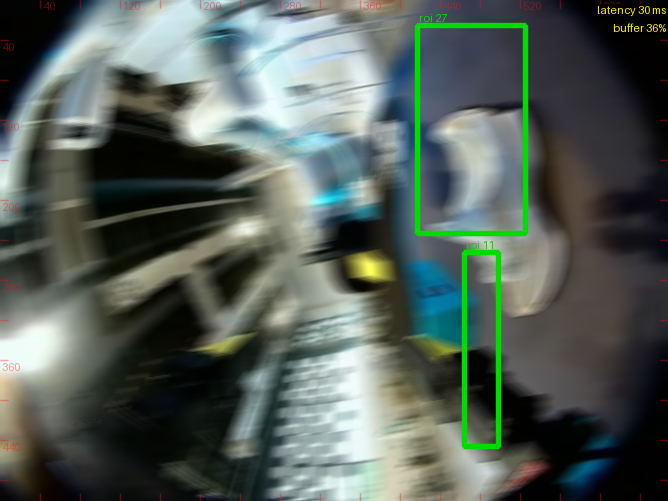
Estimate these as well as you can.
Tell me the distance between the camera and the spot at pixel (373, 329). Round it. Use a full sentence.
From the lens, the spot at pixel (373, 329) is about 7.5 metres away.
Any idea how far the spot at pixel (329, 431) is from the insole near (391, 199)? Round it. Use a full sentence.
Measured point to point, the spot at pixel (329, 431) and the insole near (391, 199) are 7.4 metres apart.
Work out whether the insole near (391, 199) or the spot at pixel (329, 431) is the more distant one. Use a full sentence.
In terms of distance to the camera, between the insole near (391, 199) and the spot at pixel (329, 431) the larger belongs to the spot at pixel (329, 431).
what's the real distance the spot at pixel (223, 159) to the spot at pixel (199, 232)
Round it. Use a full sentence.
Going straight from the spot at pixel (223, 159) to the spot at pixel (199, 232) covers 2.9 metres.
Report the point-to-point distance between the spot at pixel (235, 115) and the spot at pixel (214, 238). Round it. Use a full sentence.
The spot at pixel (214, 238) lies at a distance from the spot at pixel (235, 115) of about 6.5 metres.
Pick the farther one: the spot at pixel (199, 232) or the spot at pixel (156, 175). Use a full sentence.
In this photo, of the spot at pixel (199, 232) and the spot at pixel (156, 175), the more distant one is the spot at pixel (199, 232).
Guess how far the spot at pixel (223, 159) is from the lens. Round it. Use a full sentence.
The distance from the camera to the spot at pixel (223, 159) comes out to 6.4 metres.
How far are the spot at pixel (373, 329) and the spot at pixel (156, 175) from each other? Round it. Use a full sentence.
The actual distance between the spot at pixel (373, 329) and the spot at pixel (156, 175) is close to 8.1 metres.
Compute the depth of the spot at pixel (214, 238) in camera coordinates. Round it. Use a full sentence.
The estimated depth of the spot at pixel (214, 238) from the camera is 5.9 metres.
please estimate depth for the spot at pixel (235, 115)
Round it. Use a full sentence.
The spot at pixel (235, 115) lies at roughly 0.4 metres from the camera.
